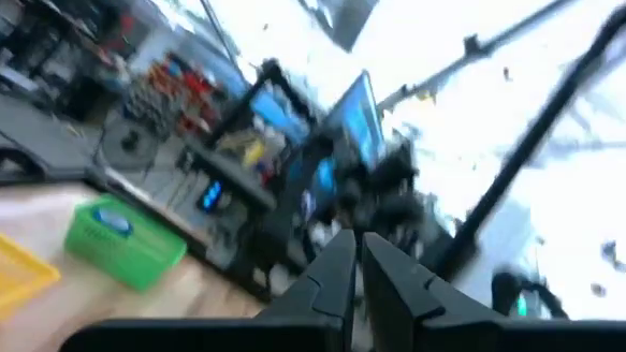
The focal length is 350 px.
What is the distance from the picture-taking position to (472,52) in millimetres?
2323

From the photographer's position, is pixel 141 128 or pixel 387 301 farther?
pixel 141 128

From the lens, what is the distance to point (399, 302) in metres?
0.067

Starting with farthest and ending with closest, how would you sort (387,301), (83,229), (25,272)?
(83,229)
(25,272)
(387,301)

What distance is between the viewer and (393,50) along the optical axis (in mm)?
3240

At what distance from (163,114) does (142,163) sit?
1.922 feet

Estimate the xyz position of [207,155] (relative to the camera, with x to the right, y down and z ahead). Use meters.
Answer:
(-0.323, -0.064, 1.087)

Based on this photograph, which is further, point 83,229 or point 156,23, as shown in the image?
point 156,23

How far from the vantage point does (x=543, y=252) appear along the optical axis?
9.381ft

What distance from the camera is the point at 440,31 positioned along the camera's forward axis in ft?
10.107

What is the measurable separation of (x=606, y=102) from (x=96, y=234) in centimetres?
348.7

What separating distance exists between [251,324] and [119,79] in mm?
4007

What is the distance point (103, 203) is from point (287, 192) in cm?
33.2

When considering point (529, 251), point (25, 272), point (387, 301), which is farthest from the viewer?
point (529, 251)

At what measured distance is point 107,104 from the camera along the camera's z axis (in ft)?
10.962

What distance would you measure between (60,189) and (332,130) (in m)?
0.503

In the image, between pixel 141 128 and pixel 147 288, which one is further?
pixel 141 128

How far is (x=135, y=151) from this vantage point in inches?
128.80

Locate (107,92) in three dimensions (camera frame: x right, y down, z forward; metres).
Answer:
(-1.885, -0.764, 3.278)

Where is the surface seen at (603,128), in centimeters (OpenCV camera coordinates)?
(236.8, -38.9, 271.1)

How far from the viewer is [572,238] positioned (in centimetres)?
276.7

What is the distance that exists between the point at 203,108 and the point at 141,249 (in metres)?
3.276

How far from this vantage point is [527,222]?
283.5cm
